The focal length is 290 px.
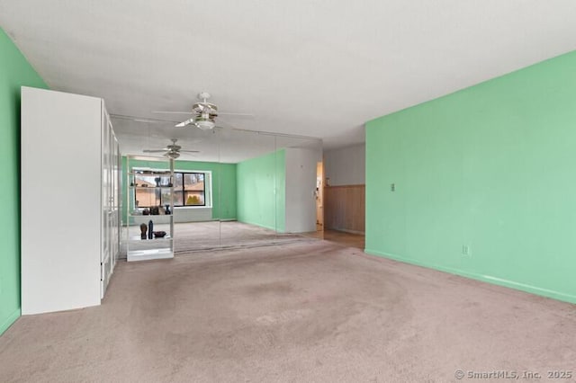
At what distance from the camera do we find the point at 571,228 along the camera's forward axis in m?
2.97

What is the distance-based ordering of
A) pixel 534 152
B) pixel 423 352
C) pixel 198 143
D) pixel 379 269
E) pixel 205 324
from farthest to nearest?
pixel 198 143
pixel 379 269
pixel 534 152
pixel 205 324
pixel 423 352

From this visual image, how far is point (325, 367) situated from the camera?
1.86 metres

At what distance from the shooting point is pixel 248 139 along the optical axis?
22.6 feet

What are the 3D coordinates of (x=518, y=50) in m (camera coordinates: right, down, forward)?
(2.35, -1.43, 2.91)

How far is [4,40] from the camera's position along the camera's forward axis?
2.48 meters

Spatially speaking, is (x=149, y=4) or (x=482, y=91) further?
(x=482, y=91)

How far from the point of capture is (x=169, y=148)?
6012mm

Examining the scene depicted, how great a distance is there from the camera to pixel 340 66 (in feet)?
10.6

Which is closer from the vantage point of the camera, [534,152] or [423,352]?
[423,352]

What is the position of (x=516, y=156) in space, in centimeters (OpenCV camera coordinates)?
(271, -41, 341)

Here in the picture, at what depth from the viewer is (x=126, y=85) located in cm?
378

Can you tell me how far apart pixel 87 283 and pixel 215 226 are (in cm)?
407

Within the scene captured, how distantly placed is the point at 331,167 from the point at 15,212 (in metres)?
7.82

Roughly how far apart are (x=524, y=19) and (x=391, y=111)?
256 cm

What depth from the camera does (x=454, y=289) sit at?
134 inches

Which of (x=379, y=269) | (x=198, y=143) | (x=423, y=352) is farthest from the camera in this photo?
(x=198, y=143)

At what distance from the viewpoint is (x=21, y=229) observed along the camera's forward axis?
8.72 feet

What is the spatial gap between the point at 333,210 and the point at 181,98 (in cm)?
621

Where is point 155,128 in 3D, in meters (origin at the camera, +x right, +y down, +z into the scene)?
(-2.64, -1.26, 5.70)

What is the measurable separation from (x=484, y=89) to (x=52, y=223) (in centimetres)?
515

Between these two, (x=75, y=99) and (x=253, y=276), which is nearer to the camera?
(x=75, y=99)

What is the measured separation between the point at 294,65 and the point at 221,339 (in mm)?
2799
